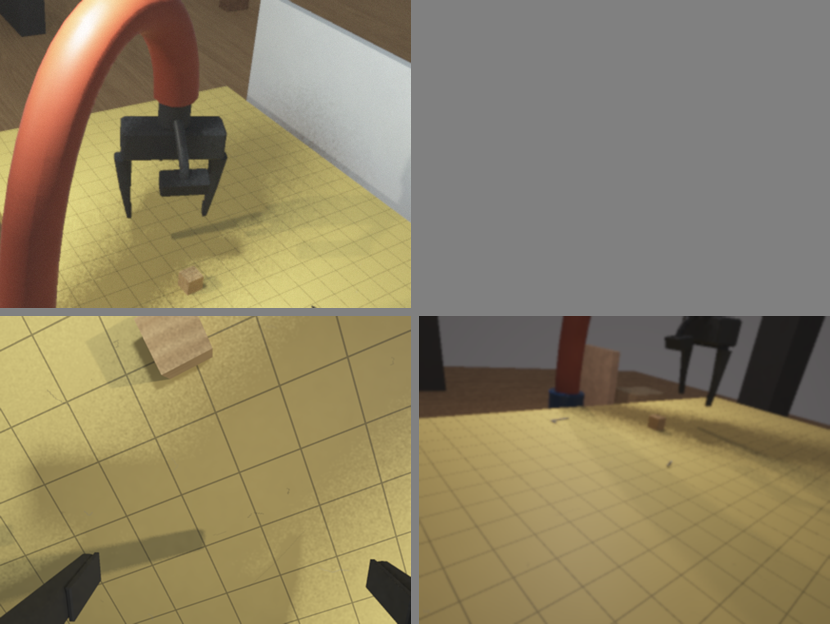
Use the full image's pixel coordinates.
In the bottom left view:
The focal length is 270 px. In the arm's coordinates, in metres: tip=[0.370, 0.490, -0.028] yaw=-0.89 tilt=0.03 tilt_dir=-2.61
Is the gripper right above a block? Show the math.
Block: pixel (175, 342)
Going straight down, the gripper lands at: (225, 510)
Gap right in the picture ≈ -0.026 m
Gap up in the picture ≈ 0.092 m
Picture right, in the arm's axes = (cos(yaw), sin(yaw)) = (cos(-0.89), sin(-0.89)) = (0.629, -0.777)
Picture up, in the arm's axes = (-sin(yaw), cos(yaw)) = (0.777, 0.629)
Move = gap right × picture right + gap up × picture up = -0.026 × (0.629, -0.777) + 0.092 × (0.777, 0.629) = (0.055, 0.078) m
Goal = tip + move = (0.370, 0.490) + (0.055, 0.078) = (0.425, 0.568) m
Length of the move = √(0.055² + 0.078²) = 0.095 m
Lined up (within 0.02 m)? 0.095 ≥ 0.02, so no
